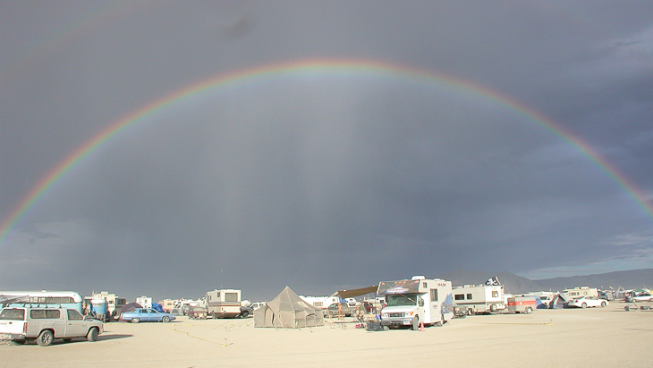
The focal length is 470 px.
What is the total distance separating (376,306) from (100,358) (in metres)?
42.3

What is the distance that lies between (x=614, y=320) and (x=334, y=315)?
30.9 metres

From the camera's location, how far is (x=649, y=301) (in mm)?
71438

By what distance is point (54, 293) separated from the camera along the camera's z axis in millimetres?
37500

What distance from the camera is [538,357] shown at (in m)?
14.8

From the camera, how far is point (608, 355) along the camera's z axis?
49.1 ft

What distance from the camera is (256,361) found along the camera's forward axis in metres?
15.4

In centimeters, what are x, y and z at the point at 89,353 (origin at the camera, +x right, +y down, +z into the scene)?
(-923, 660, 1850)

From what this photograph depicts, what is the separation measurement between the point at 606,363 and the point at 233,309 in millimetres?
45369

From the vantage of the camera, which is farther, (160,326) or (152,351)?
(160,326)

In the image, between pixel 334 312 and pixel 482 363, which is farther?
pixel 334 312

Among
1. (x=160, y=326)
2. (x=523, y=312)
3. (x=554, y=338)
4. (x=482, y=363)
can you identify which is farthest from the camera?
(x=523, y=312)

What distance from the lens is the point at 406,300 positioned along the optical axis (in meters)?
30.3

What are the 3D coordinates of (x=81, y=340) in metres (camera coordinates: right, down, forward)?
(-12.84, 8.22, 24.89)

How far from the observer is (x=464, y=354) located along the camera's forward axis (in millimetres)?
16141

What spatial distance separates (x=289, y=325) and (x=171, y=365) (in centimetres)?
2194

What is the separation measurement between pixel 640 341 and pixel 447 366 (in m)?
11.0

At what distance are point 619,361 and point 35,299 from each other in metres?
38.8

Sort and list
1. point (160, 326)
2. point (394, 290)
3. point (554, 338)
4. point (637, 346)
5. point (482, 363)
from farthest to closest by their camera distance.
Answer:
point (160, 326), point (394, 290), point (554, 338), point (637, 346), point (482, 363)

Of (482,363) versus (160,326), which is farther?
(160,326)

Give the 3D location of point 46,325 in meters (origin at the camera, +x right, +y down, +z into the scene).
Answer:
(-12.59, 6.37, 21.36)

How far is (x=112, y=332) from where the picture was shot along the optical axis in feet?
106

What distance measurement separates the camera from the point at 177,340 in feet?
81.3
